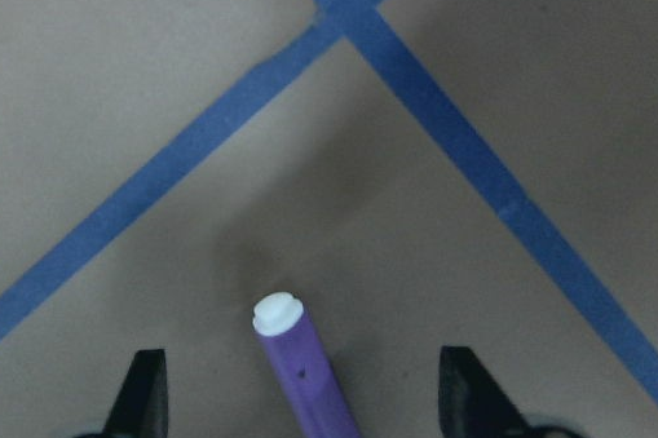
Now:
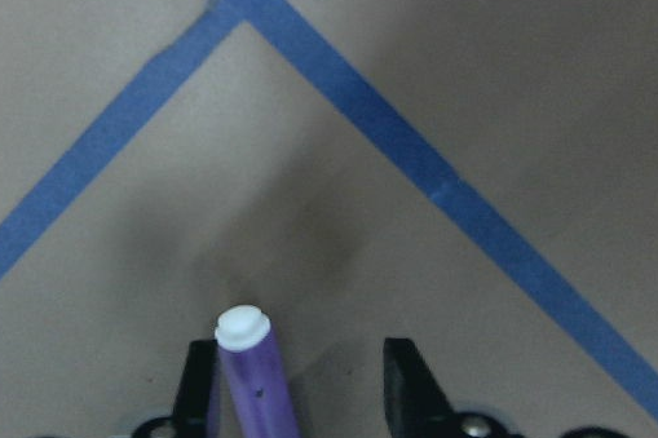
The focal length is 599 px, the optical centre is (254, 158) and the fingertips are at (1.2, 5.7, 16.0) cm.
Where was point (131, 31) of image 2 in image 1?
[238, 40]
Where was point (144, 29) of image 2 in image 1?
[250, 38]
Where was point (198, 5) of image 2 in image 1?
[303, 20]
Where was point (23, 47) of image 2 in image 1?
[134, 47]
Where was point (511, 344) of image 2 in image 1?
[559, 357]
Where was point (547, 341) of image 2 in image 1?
[592, 357]
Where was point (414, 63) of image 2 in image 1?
[498, 89]
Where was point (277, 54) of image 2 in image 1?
[370, 70]
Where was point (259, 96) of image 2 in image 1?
[348, 107]
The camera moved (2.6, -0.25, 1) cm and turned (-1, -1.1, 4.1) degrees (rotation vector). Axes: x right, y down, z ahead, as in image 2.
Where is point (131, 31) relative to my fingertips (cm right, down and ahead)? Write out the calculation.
Same point in image 1: (238, 40)
Lens distortion: small
With the camera's turn undone = (238, 40) rotated by (1, 1.1, -4.1) degrees = (241, 30)
Parallax in x = 241 - 131 = 110 px
Pixels from centre = 241 - 254 = -13 px
Depth = (focal length * move right - pixels from centre * move ahead) / parallax = (599 * 2.6 - (-13) * 1) / 110 = (1557.4 - (-13)) / 110 = 1570.4 / 110 = 14.3 cm
Right of the camera = (x - centre x) * depth / focal length = (131 - 254) * 14.3 / 599 = -2.9 cm
Down from the camera = (y - centre y) * depth / focal length = (31 - 158) * 14.3 / 599 = -3.0 cm
From the fingertips = (right, down, depth) - fingertips = (-2.9, -3.0, 14.3) - (1.2, 5.7, 16.0) = (-4.1, -8.7, -1.7) cm
Between the fingers? no
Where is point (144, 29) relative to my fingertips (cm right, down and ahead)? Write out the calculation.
Same point in image 1: (250, 38)
Lens distortion: small
With the camera's turn undone = (250, 38) rotated by (1, 1.1, -4.1) degrees = (253, 27)
Parallax in x = 253 - 144 = 109 px
Pixels from centre = 253 - 254 = -1 px
Depth = (focal length * move right - pixels from centre * move ahead) / parallax = (599 * 2.6 - (-1) * 1) / 109 = (1557.4 - (-1)) / 109 = 1558.4 / 109 = 14.3 cm
Right of the camera = (x - centre x) * depth / focal length = (144 - 254) * 14.3 / 599 = -2.6 cm
Down from the camera = (y - centre y) * depth / focal length = (29 - 158) * 14.3 / 599 = -3.1 cm
From the fingertips = (right, down, depth) - fingertips = (-2.6, -3.1, 14.3) - (1.2, 5.7, 16.0) = (-3.8, -8.8, -1.7) cm
Between the fingers? no
